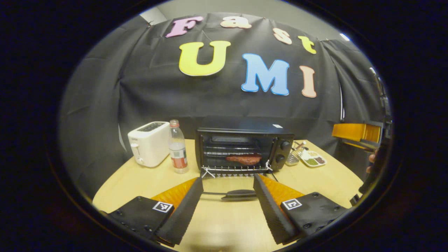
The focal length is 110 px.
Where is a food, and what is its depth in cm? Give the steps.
Position in the image: (249, 159)
Edges: (231, 161), (261, 158)
Span in pixels = √((261 − 231)² + (161 − 158)²) = 30 px
Physical span ≈ 12.0 cm
Distance = focal length × physical span / span in pixels = 110 × 12.0 / 30 = 44.0 cm
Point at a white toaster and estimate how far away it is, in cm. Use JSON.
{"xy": [148, 137], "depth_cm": 37.0}
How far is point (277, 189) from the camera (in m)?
0.095
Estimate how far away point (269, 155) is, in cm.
40.9
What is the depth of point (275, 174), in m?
0.411
